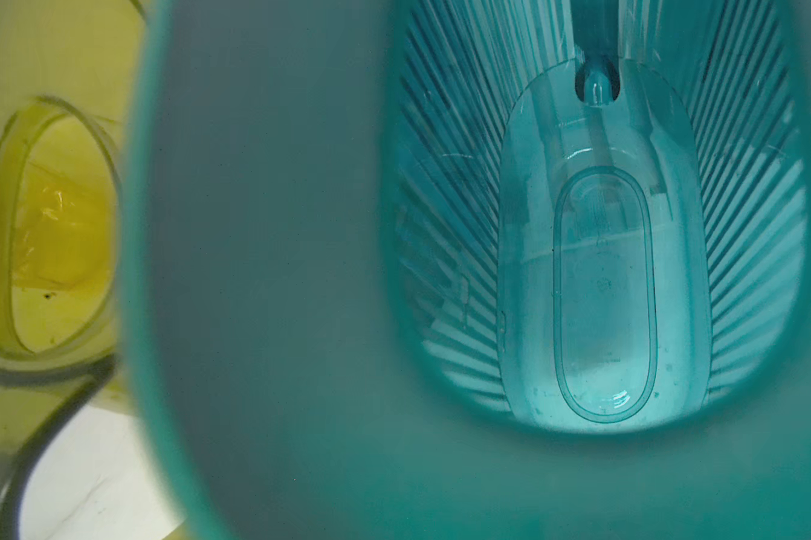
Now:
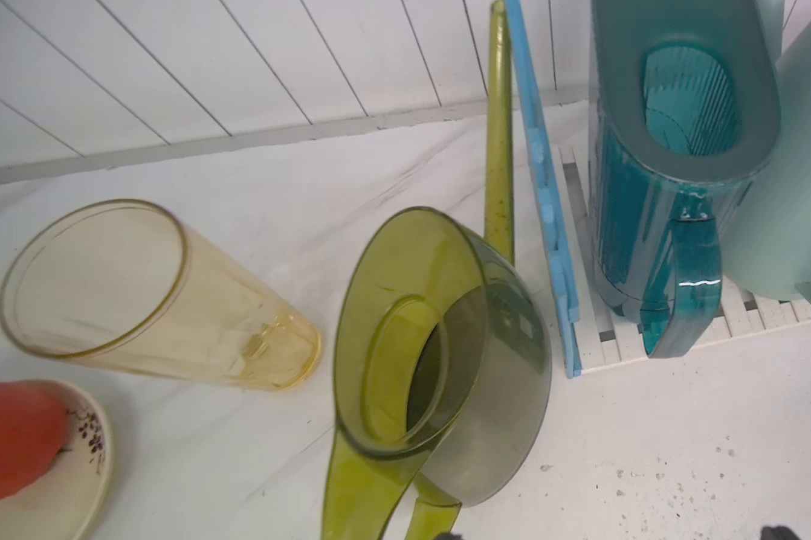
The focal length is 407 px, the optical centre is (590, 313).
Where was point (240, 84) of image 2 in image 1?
out of view
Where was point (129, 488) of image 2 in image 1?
out of view
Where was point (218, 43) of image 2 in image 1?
out of view
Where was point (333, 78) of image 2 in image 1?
out of view
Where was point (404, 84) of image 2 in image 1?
out of view
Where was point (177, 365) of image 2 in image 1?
out of view
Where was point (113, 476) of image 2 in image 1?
out of view
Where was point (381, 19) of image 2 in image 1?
out of view
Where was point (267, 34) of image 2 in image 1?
out of view
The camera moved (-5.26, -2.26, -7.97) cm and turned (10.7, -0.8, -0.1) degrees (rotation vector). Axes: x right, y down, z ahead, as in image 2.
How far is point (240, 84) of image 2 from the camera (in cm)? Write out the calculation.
Match in image 1: out of view, so can't triangulate
Estimated depth ≈ 37.3 cm
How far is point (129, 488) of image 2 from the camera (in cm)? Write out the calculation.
Match in image 1: out of view, so can't triangulate
Estimated depth ≈ 29.1 cm
